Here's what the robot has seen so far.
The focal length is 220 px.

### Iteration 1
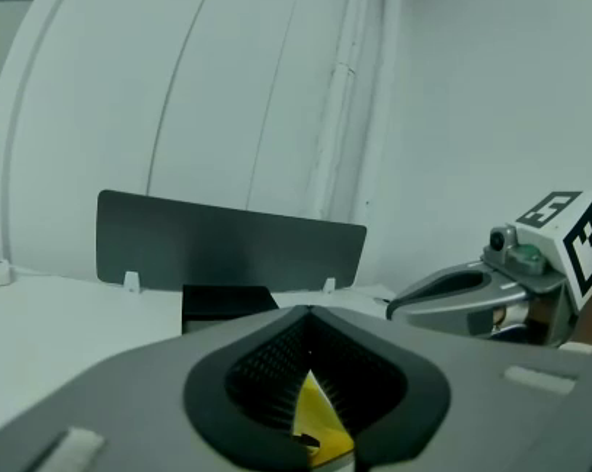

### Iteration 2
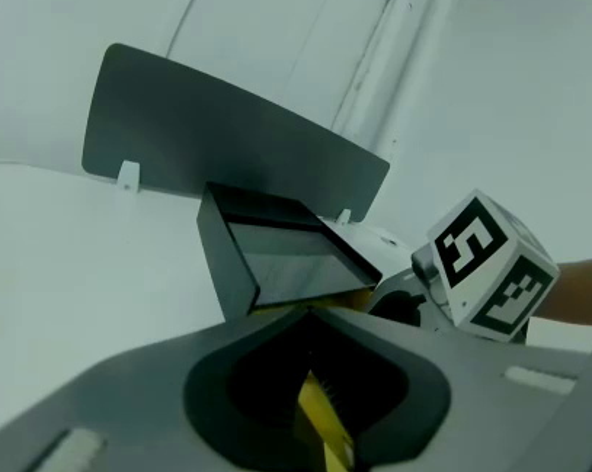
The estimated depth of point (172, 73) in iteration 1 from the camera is 18.8 inches.
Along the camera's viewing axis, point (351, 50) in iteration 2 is 20.2 inches out.
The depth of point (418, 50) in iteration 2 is 22.5 inches.
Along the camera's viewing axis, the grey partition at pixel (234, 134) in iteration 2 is 15.9 inches out.
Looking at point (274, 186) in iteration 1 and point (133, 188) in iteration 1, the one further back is point (274, 186) in iteration 1.
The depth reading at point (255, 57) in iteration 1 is 21.9 inches.
